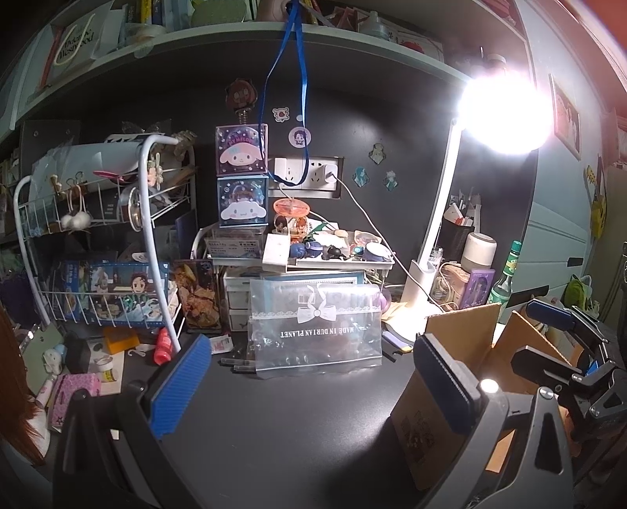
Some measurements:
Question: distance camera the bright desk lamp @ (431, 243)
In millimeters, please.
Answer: Approximately 467 millimeters

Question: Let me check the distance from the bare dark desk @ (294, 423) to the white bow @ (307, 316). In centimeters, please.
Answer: Approximately 17.2 centimeters

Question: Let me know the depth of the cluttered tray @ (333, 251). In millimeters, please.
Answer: Approximately 428 millimeters

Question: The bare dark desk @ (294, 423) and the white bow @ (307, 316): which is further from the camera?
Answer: The white bow

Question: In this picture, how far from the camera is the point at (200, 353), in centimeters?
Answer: Approximately 9.6 centimeters

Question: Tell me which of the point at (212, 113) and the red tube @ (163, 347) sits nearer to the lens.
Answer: The red tube @ (163, 347)

